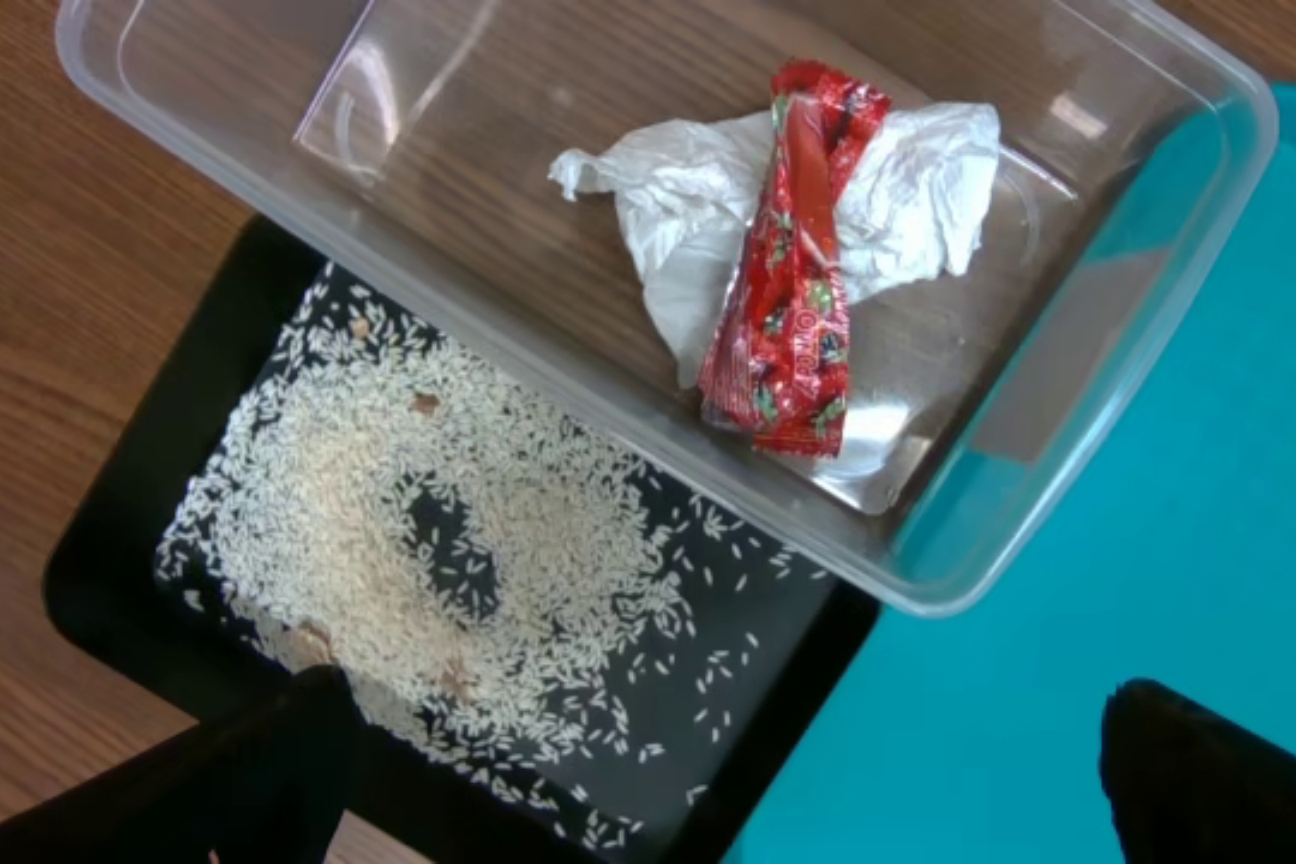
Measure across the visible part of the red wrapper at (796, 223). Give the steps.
Actual size ≈ 13.3 cm
Edges: (765, 447), (820, 62)
Size in pixels = √((820 - 765)² + (447 - 62)²) = 389 px
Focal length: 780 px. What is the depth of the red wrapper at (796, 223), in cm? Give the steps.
Distance from the camera = focal length × actual size / size in pixels = 780 × 13.3 / 389 = 26.7 cm
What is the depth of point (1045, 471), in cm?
22.6
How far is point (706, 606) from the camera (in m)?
0.322
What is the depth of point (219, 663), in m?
0.317
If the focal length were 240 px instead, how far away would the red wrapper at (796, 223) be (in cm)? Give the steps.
Distance from the camera = focal length × actual size / size in pixels = 240 × 13.3 / 389 = 8.2 cm
